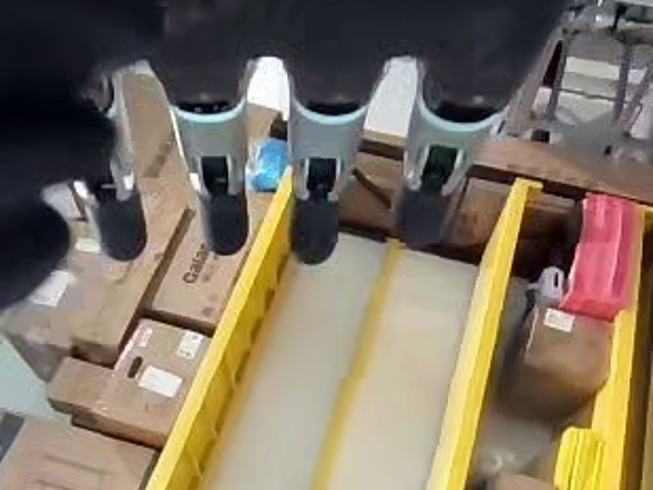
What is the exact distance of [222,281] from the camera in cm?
179.7

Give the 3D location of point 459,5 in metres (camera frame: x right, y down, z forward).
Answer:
(0.015, -0.028, 0.090)

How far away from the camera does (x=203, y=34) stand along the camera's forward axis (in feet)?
0.279

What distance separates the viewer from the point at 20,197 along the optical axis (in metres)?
0.061

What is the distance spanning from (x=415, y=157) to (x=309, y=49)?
0.061 metres

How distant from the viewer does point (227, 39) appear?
3.49 inches

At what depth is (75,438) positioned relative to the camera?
150.6 cm

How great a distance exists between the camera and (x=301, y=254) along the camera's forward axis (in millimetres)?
200

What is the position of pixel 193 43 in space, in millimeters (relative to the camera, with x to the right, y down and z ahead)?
(-17, -25, 88)

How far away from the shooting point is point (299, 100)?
12.6 centimetres

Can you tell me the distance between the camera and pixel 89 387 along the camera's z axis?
1.561m

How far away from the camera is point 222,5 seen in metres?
0.079

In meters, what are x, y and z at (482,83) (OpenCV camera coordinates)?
(0.022, -0.023, 0.108)
